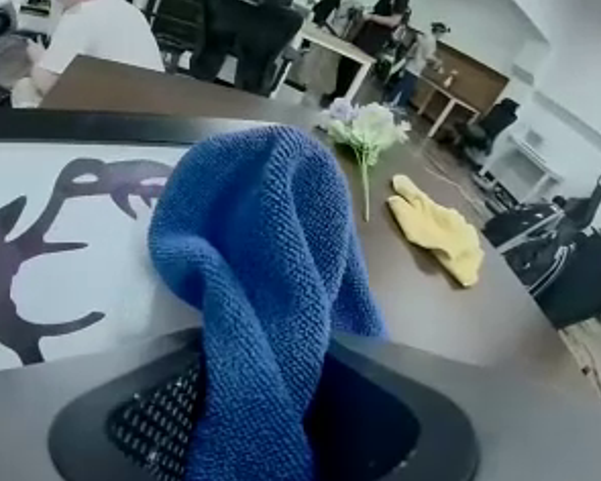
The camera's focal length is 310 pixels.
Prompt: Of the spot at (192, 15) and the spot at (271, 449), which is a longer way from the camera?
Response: the spot at (192, 15)

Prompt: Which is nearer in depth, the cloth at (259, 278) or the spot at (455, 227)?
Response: the cloth at (259, 278)

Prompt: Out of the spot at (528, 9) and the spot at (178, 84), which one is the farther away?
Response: the spot at (528, 9)

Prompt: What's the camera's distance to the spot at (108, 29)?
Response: 30.5 inches

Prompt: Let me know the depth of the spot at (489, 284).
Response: 19.3 inches

